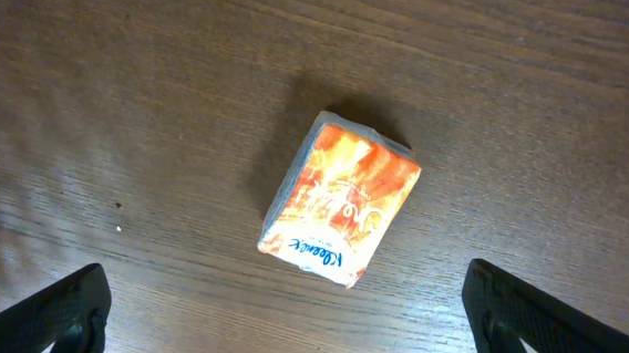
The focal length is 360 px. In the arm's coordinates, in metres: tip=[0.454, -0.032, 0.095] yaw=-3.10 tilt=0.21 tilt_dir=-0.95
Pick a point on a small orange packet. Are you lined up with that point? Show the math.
Small orange packet: at (350, 179)
Where the gripper would land: (306, 182)
Error right in the picture ~ 0.020 m
Error up in the picture ~ 0.003 m
Picture right, in the arm's axes = (cos(yaw), sin(yaw)) = (cos(-3.10), sin(-3.10)) = (-0.999, -0.042)
Picture up, in the arm's axes = (-sin(yaw), cos(yaw)) = (0.042, -0.999)
Move = error right * picture right + error up * picture up = 0.020 * (-0.999, -0.042) + 0.003 * (0.042, -0.999) = (-0.020, -0.004) m
Target = tip + move = (0.454, -0.032) + (-0.020, -0.004) = (0.434, -0.036) m
Distance to move = sqrt((-0.020)**2 + (-0.004)**2) = 0.02040 m
Lined up (within 0.02 m)? 0.02040 >= 0.02, so no
